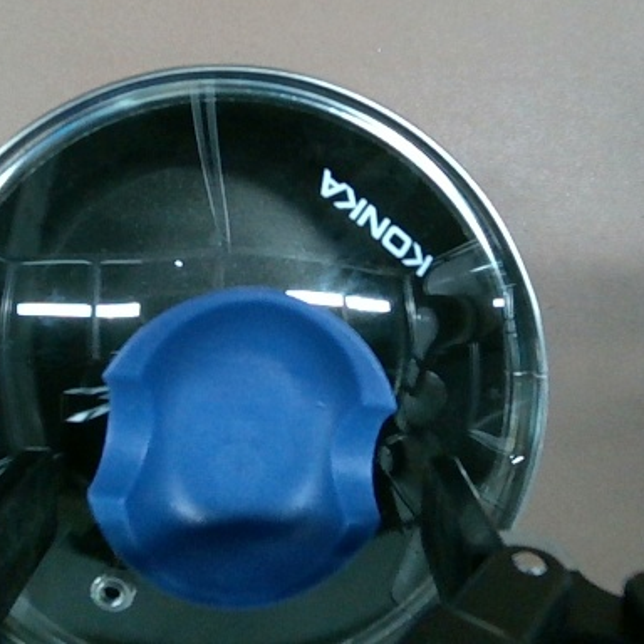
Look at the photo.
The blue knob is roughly 0.052 m across.
